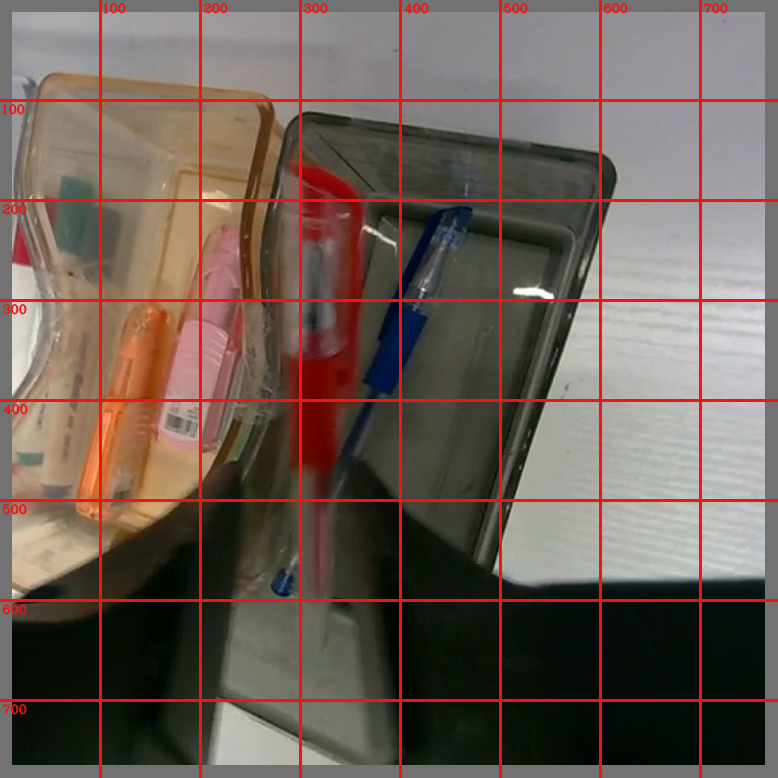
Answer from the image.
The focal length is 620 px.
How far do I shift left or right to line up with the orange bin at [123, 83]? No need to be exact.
2 inches to the left
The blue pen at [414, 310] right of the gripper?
yes
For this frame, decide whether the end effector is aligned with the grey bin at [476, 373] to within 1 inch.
no
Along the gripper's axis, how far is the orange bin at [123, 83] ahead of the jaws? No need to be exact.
~4 inches
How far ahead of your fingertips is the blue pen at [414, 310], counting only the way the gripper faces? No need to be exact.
~3 inches
